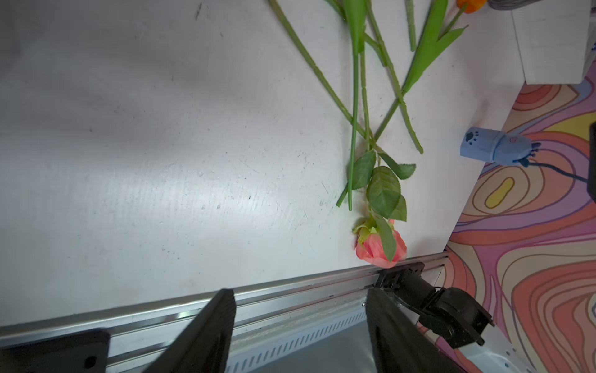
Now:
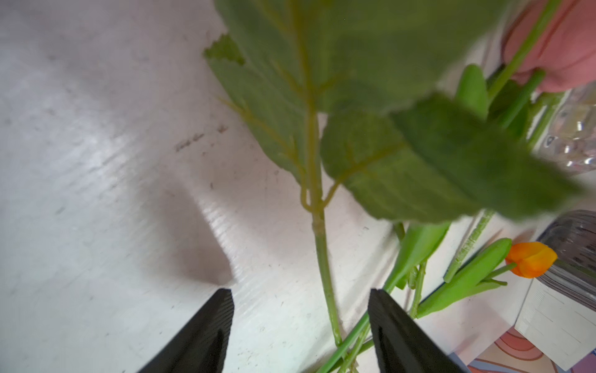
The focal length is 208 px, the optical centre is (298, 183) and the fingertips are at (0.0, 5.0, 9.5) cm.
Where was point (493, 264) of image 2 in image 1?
[443, 13]
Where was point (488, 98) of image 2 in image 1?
out of view
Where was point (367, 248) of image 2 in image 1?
[334, 44]
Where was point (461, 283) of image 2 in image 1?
[425, 44]
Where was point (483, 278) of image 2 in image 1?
[443, 30]
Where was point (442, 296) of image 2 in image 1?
[417, 64]
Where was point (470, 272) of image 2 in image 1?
[428, 29]
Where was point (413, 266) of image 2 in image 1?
[365, 33]
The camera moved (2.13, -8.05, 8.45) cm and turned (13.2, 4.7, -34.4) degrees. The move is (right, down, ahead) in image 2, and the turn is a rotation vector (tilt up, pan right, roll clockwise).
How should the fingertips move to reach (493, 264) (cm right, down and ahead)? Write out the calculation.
Same point in image 1: (443, 13)
Lens distortion: small, but non-square pixels can throw off triangulation
Depth by eye: about 20.1 cm
Right of the camera: about 18.8 cm
Down from the camera: about 7.4 cm
From the fingertips = (right, down, depth) - fingertips = (18.8, 7.4, 20.1) - (0.0, 5.0, 9.5) = (18.8, 2.4, 10.6) cm
Is that point where the fingertips would close? no
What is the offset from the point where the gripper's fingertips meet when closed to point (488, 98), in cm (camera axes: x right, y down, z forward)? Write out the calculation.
Same point in image 1: out of view, so can't triangulate
Depth by eye: about 10.0 cm
Right of the camera: about 9.1 cm
Down from the camera: about -3.8 cm
From the fingertips = (right, down, depth) - fingertips = (9.1, -3.8, 10.0) - (0.0, 5.0, 9.5) = (9.1, -8.8, 0.5) cm
Is that point where the fingertips would close? no
